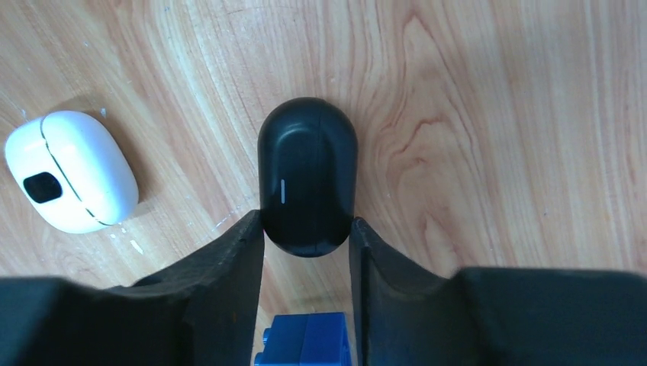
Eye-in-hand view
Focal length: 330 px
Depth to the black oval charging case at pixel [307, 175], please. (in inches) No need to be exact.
I'd say 5 in.
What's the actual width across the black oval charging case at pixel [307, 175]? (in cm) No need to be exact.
4 cm
